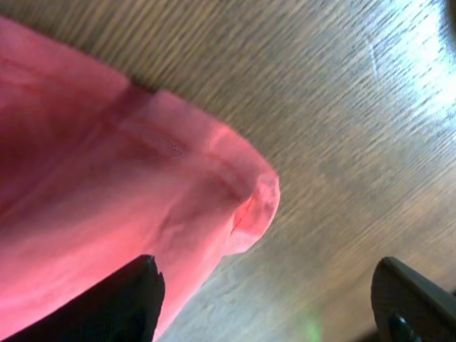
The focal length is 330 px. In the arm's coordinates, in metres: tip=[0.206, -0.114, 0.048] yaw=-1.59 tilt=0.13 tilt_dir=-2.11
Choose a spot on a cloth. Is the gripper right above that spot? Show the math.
Cloth: at (98, 175)
Where the gripper would land: (251, 193)
Offset right in the image ≈ -0.062 m
Offset up in the image ≈ 0.013 m
Image right, in the arm's axes = (cos(yaw), sin(yaw)) = (cos(-1.59), sin(-1.59)) = (-0.019, -1.000)
Image up, in the arm's axes = (-sin(yaw), cos(yaw)) = (1.000, -0.019)
Move = offset right * image right + offset up * image up = -0.062 * (-0.019, -1.000) + 0.013 * (1.000, -0.019) = (0.014, 0.062) m
New position = tip + move = (0.206, -0.114) + (0.014, 0.062) = (0.220, -0.052) m
Length of the move = sqrt(0.014^2 + 0.062^2) = 0.064 m
Lined up (within 0.02 m)? 0.064 >= 0.02, so no
